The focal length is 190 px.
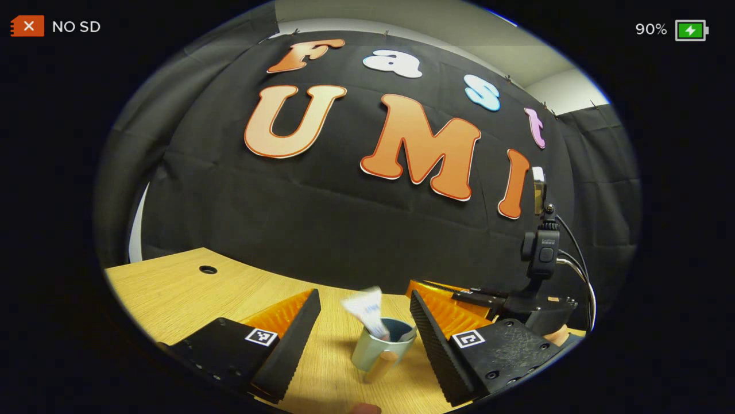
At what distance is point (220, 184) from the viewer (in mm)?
449

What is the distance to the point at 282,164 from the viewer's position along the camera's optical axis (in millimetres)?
468

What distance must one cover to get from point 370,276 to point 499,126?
0.83 m

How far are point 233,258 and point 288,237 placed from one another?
0.24 meters

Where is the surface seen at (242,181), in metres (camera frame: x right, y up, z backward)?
(-0.376, 0.102, -0.459)

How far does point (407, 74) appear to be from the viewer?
47.2 centimetres

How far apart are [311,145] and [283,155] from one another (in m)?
0.09

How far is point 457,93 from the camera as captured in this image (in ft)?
1.64

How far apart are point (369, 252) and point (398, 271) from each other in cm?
12.4

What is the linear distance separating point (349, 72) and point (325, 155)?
0.37 meters

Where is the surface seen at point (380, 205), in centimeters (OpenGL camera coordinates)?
(3.8, 2.0, -51.2)

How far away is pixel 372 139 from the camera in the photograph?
0.49 meters

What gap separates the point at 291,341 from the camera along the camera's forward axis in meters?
0.07

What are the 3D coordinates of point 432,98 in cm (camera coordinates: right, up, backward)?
(22.5, 44.4, -48.9)

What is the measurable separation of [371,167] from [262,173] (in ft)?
1.05

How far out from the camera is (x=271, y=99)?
441 millimetres

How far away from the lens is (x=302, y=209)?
19.23 inches

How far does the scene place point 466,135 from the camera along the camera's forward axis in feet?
1.69
